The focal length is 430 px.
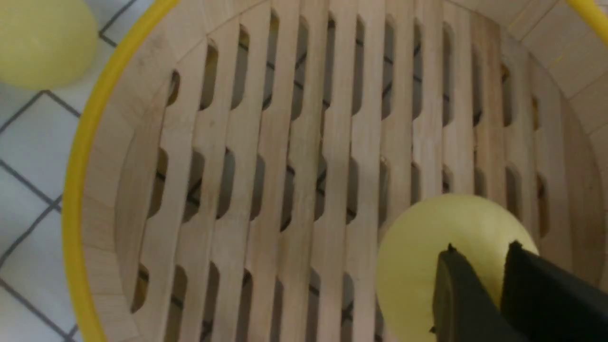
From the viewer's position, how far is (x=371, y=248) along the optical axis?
0.207 metres

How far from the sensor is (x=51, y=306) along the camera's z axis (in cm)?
20.5

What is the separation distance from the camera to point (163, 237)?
205 millimetres

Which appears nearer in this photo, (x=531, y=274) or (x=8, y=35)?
(x=531, y=274)

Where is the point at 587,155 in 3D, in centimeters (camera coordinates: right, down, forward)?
(14.7, -1.3, 23.2)

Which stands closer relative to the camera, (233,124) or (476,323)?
(476,323)

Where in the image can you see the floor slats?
(294, 166)

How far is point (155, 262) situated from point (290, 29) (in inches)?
5.47

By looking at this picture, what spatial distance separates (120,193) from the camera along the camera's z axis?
20.8cm

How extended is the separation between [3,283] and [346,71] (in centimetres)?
19.8

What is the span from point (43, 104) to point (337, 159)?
0.157 metres

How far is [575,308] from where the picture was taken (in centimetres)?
9.0

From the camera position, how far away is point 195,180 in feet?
0.719

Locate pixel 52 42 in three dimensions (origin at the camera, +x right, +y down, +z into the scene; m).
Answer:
(-0.130, -0.068, 0.216)

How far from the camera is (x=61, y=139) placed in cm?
22.6

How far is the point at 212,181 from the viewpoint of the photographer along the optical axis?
21.3cm

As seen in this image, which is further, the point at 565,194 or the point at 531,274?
the point at 565,194

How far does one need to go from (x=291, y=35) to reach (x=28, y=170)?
0.152 metres
